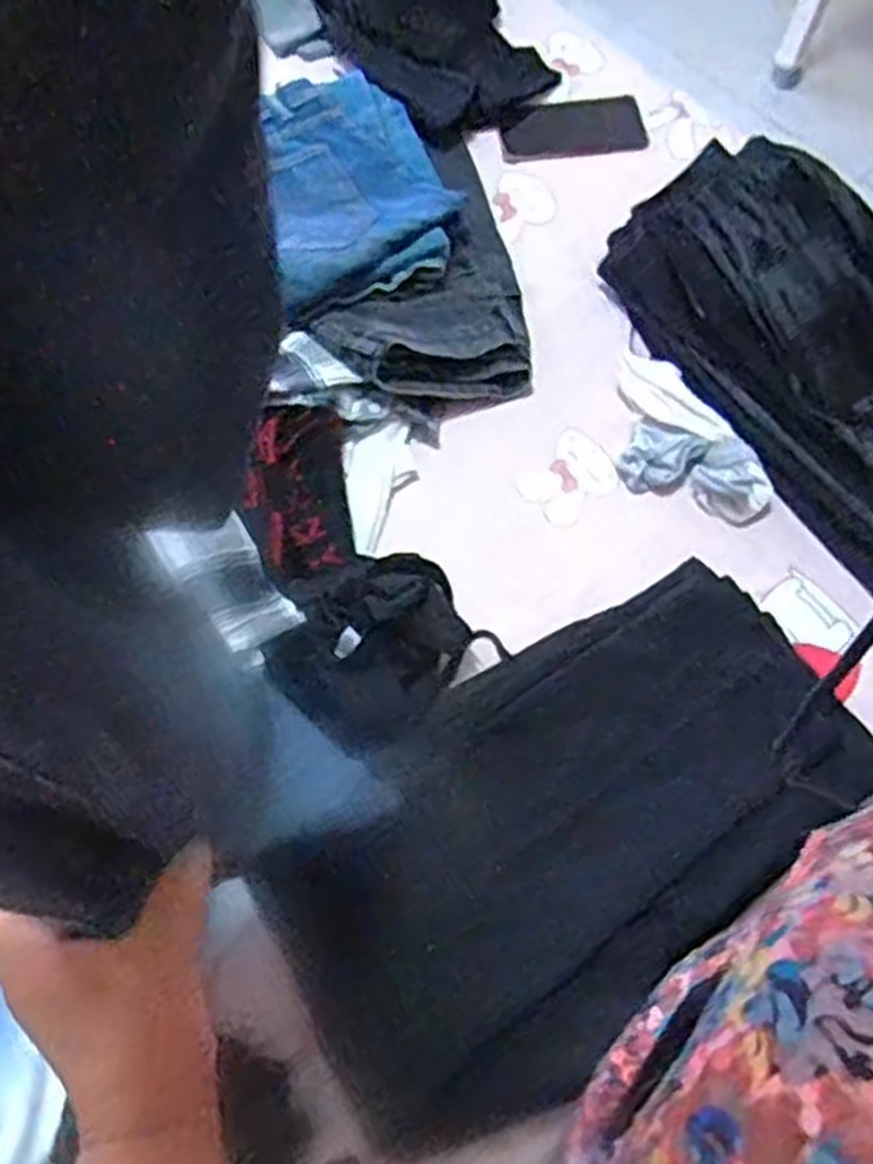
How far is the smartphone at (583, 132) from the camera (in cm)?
112.3
